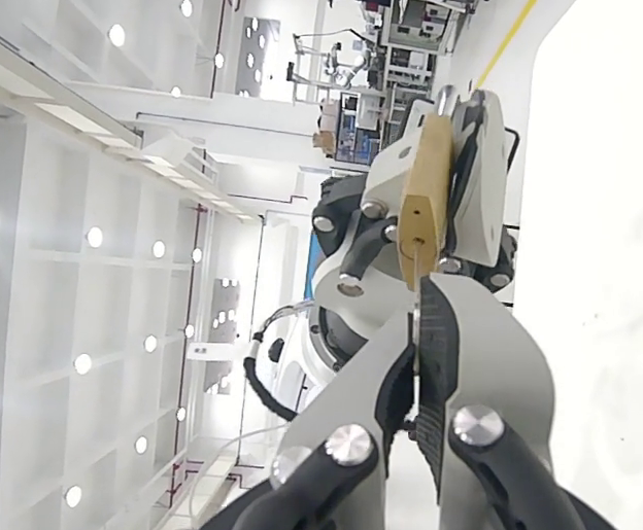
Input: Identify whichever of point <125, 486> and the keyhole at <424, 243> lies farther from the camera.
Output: It's point <125, 486>.
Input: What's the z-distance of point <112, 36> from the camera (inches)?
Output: The camera is 179.3 in from point <112, 36>.
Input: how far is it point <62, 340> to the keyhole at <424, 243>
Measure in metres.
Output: Best guess: 4.803 m.
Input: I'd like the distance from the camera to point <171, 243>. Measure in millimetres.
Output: Looks like 6287 mm.
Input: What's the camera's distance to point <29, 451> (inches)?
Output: 157.7 in or so.
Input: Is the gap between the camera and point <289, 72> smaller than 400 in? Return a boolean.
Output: true
